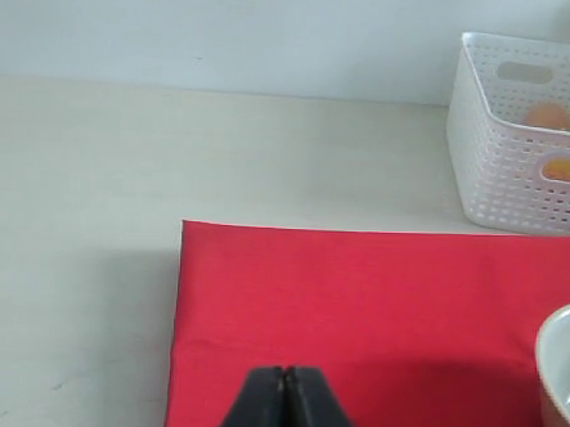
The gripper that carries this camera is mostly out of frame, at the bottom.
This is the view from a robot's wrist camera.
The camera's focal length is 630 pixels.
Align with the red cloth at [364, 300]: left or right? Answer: Right.
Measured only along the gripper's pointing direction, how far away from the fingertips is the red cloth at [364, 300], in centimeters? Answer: 24.5 cm.
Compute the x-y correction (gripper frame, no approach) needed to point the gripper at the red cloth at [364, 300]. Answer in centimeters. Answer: 4.8 cm to the right, 9.4 cm down.
